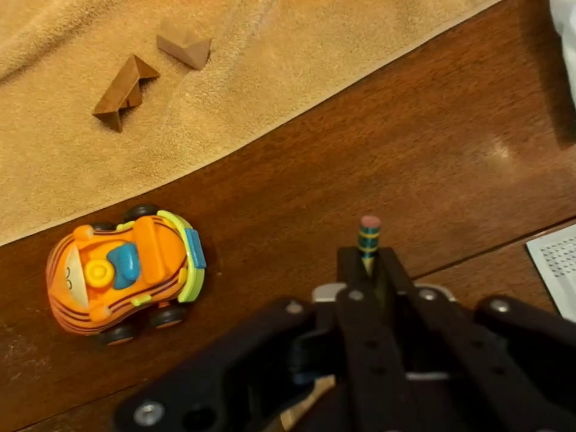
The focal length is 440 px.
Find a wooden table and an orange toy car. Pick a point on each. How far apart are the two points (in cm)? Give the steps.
Wooden table: pixel (275, 198), depth: about 35.5 cm
Orange toy car: pixel (125, 273), depth: about 30.5 cm
Offset across the image: about 11.6 cm
Depth offset = 35.5 - 30.5 = 5.0 cm
Total distance = sqrt(offset across the image^2 + depth offset^2) = sqrt(11.6^2 + 5.0^2) = 12.6 cm
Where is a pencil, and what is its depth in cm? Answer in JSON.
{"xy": [368, 238], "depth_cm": 16.4}
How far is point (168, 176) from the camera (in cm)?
37.6
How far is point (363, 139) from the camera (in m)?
0.34
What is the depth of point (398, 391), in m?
0.08
